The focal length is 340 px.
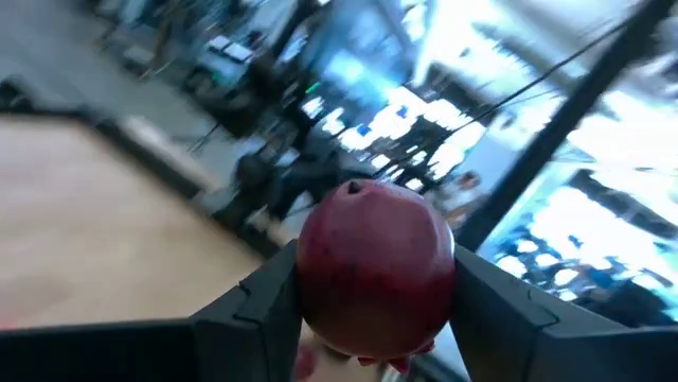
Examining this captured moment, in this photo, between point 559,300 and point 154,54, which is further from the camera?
point 154,54

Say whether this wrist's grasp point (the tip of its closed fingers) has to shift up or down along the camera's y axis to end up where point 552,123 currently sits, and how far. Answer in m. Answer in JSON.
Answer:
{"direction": "up", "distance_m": 0.125}

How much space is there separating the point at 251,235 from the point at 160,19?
4.931m

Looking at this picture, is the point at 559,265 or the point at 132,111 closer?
the point at 132,111

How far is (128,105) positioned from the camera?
3127 millimetres

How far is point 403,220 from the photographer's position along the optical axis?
88mm

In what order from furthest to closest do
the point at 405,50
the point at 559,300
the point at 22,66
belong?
the point at 22,66 → the point at 405,50 → the point at 559,300

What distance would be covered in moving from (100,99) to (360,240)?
358.2 cm

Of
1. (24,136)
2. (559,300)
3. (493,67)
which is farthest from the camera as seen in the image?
(493,67)

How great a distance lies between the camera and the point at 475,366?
0.265ft

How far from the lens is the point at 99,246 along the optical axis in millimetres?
435

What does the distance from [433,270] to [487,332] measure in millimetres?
18

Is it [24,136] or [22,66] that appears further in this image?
[22,66]

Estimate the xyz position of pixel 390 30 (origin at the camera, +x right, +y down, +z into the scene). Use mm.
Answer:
(171, -577, 1201)

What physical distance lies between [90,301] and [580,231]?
16.212 ft

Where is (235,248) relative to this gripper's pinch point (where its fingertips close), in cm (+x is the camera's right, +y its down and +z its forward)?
(-20.1, 7.8, 50.7)

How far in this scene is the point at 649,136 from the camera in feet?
11.384

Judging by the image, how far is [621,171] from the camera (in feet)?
12.746

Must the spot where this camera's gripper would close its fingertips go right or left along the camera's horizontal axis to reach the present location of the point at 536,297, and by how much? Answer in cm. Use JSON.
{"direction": "right", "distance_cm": 2.9}

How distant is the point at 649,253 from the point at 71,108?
200.86 inches

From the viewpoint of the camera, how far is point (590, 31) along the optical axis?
3.435 m

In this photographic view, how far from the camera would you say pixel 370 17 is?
1.089 meters

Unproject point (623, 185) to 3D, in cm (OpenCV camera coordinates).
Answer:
(324.9, -10.8, 391.1)

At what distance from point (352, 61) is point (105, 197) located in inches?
34.46

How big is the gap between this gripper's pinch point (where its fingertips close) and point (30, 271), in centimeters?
42.0

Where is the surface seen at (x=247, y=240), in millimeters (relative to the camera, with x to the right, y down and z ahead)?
(-176, 86, 641)

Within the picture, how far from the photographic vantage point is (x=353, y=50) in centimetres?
112.5
